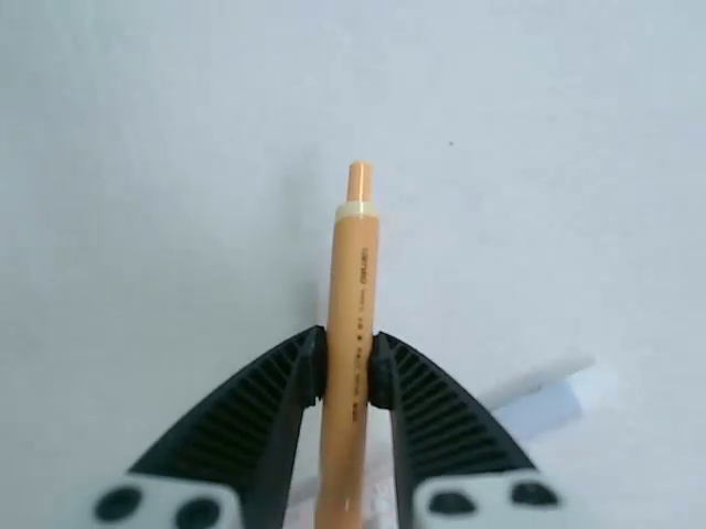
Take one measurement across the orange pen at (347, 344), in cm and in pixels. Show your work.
Physical size ~ 1.2 cm
Opposite edges: (326, 344), (371, 346)
Size in pixels = sqrt((371 - 326)**2 + (346 - 344)**2) = 45 px
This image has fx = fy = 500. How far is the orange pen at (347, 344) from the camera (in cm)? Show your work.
Distance = focal length * physical size / size in pixels = 500 * 1.2 / 45 = 13.3 cm
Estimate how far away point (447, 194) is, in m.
0.154
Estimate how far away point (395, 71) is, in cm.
15.0
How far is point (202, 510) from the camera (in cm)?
7.4
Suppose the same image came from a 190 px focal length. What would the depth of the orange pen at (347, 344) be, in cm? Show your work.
Distance = focal length * physical size / size in pixels = 190 * 1.2 / 45 = 5.1 cm
